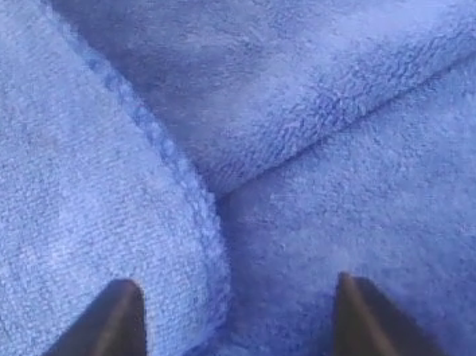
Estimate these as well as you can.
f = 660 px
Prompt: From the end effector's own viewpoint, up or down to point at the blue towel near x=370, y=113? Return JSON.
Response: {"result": "up"}

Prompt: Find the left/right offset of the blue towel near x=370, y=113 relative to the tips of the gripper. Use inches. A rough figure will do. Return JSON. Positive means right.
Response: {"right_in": 1}

